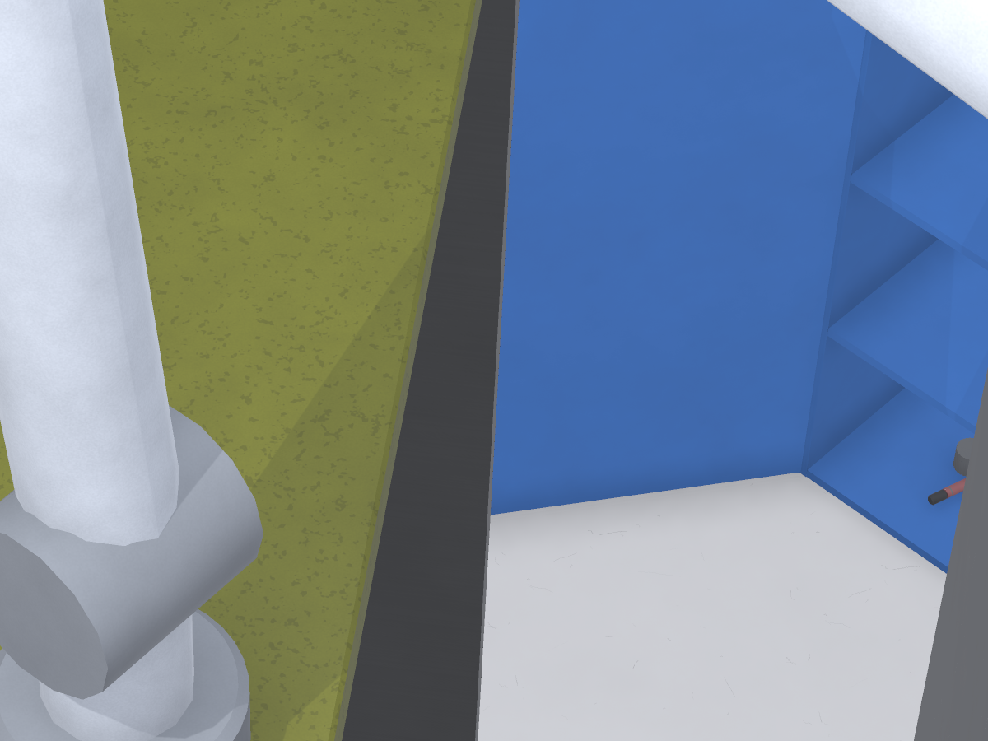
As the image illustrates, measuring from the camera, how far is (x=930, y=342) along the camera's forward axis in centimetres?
251.7

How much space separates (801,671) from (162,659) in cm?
127.4

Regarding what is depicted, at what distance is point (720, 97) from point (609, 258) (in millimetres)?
148

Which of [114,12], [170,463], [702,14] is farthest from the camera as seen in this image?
[702,14]

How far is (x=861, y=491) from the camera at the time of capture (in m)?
2.618

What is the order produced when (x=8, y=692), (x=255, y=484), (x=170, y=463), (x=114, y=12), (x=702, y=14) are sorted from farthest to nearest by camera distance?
(x=702, y=14), (x=114, y=12), (x=255, y=484), (x=8, y=692), (x=170, y=463)

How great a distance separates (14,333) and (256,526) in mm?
139

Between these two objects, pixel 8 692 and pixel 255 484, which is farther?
pixel 255 484

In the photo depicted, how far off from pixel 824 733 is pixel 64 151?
56.48 inches

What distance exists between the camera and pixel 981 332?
8.287ft

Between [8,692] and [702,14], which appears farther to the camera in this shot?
[702,14]

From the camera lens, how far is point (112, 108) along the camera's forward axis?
1.136 m

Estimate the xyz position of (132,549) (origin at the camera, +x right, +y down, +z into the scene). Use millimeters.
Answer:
(-120, 59, 1240)

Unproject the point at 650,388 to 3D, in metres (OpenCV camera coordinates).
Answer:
(0.106, 0.012, 2.533)

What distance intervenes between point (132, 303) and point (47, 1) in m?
0.129

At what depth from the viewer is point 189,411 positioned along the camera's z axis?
1468 mm

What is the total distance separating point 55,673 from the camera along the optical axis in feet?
4.159

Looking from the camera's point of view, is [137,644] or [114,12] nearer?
[137,644]

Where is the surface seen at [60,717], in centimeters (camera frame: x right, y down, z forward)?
(-15.2, 12.2, 131.4)

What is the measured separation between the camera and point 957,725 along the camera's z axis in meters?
1.857

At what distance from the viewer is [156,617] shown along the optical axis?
49.24 inches

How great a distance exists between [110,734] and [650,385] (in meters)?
1.252

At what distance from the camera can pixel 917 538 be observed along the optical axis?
2.591 meters
